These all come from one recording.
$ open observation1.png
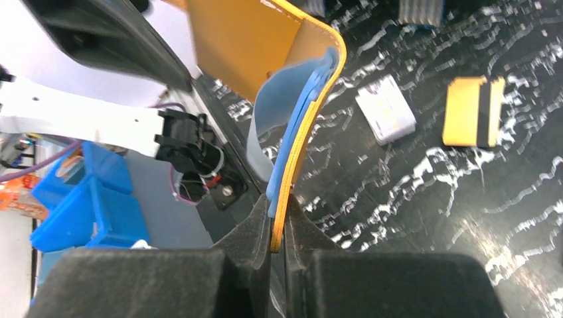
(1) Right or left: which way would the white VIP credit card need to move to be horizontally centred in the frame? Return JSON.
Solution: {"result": "left"}
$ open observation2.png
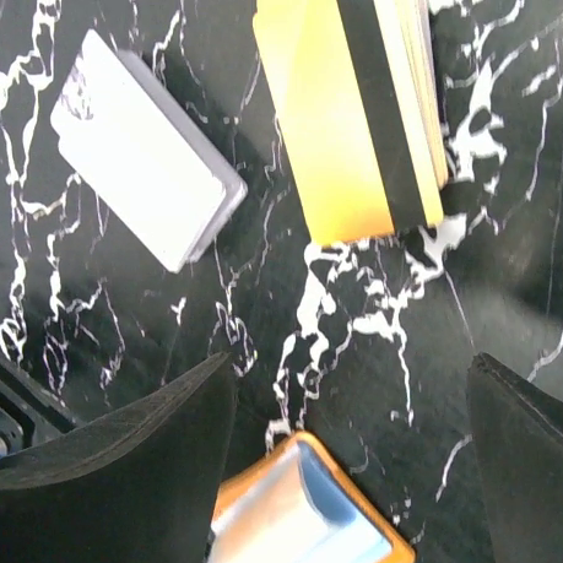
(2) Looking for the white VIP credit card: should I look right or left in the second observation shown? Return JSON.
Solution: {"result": "left"}
